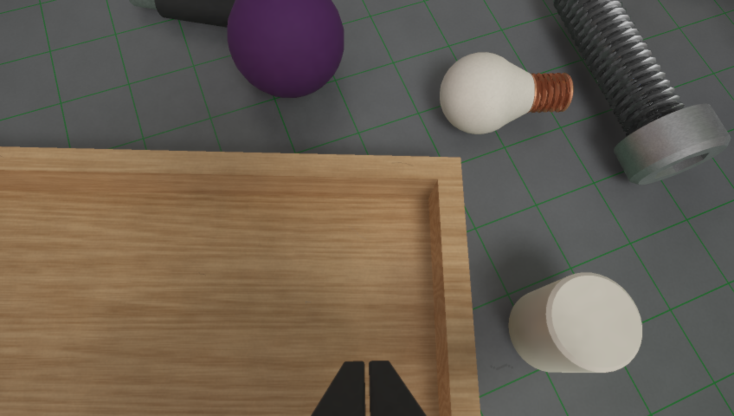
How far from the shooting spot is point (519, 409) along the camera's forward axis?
138mm

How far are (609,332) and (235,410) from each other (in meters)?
0.106

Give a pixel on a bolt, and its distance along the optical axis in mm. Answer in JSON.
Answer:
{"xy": [640, 94], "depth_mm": 154}

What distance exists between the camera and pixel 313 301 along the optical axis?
0.470 ft

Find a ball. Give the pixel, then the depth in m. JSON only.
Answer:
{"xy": [286, 44], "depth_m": 0.139}

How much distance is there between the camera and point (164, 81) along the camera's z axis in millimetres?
171

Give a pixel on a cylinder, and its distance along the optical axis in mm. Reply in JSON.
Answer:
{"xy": [576, 326], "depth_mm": 117}

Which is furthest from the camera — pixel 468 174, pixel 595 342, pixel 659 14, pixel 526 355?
pixel 659 14

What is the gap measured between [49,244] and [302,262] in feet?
0.266

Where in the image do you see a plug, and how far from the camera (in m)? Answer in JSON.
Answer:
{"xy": [191, 9], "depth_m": 0.172}

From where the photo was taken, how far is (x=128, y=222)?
0.149m

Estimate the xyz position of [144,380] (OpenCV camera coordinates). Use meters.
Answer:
(-0.066, 0.051, 0.133)

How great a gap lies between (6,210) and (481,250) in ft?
0.519

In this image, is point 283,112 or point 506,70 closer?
point 506,70

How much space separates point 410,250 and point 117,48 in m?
0.137

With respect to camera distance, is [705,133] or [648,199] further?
[648,199]

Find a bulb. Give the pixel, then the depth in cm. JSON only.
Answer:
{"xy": [498, 93], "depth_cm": 14.6}

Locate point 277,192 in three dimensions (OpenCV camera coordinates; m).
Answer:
(-0.030, -0.005, 0.153)

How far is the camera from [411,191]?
151 millimetres

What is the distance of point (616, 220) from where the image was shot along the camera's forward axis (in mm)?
161

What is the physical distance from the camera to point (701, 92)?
0.182m

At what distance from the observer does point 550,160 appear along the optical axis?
168mm
